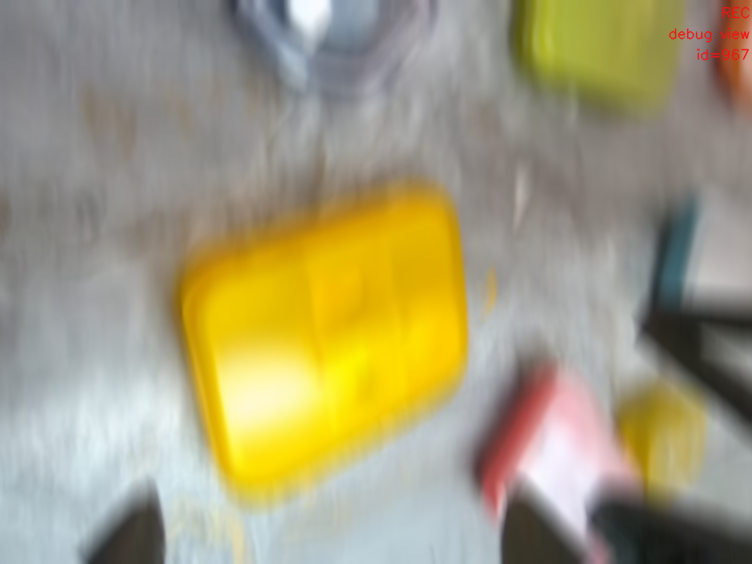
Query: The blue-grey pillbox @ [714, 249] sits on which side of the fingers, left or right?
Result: right
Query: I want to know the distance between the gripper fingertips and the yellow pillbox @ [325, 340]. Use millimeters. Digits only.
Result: 58
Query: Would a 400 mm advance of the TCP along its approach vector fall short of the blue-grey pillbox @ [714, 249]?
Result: Nope
